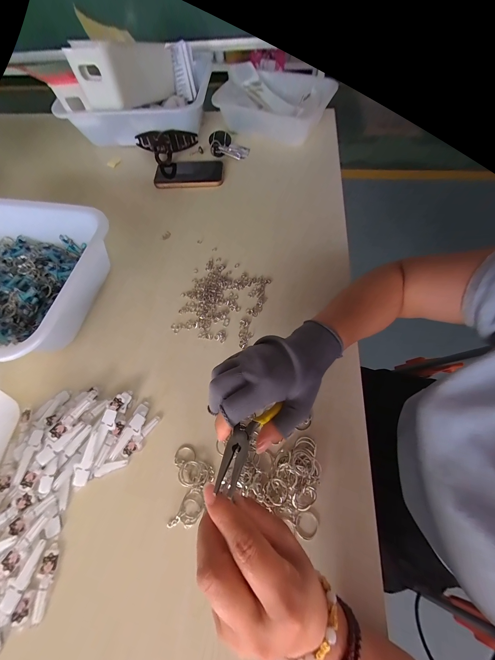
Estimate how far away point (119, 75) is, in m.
0.46
